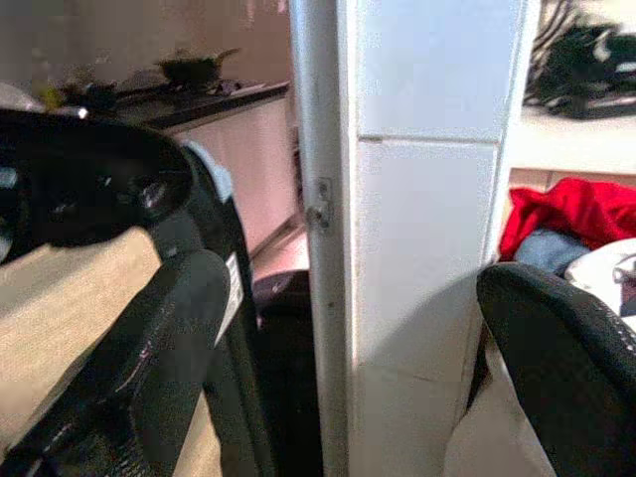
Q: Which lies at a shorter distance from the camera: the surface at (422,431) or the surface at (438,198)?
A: surface at (438,198)
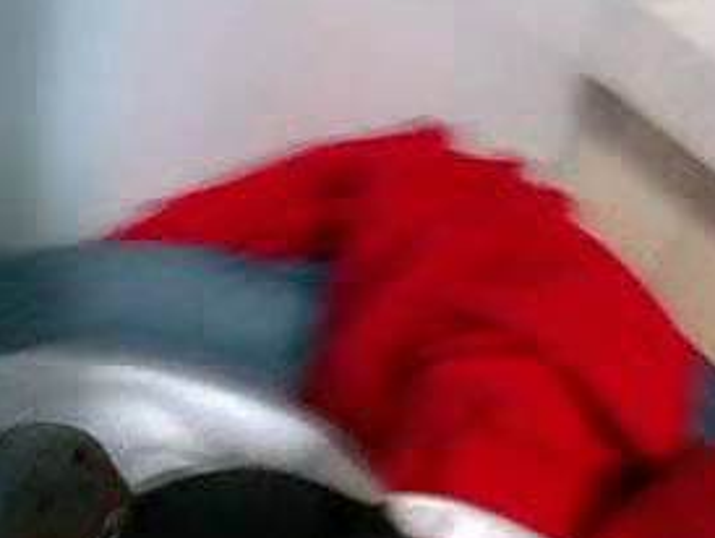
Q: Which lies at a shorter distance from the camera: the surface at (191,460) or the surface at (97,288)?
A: surface at (191,460)
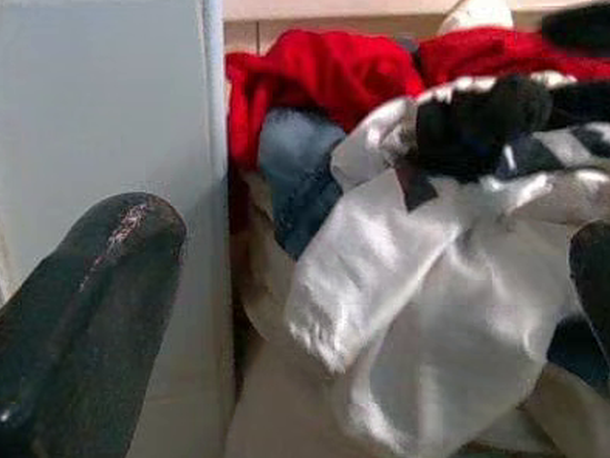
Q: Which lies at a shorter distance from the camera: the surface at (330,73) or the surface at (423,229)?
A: surface at (423,229)
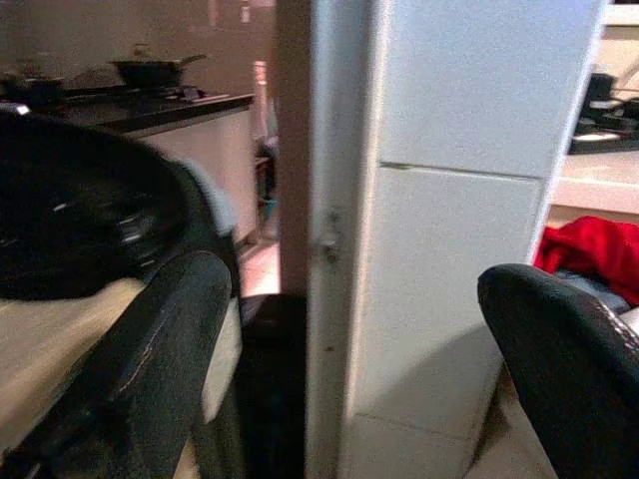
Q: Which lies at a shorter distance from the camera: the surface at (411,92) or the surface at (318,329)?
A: surface at (411,92)
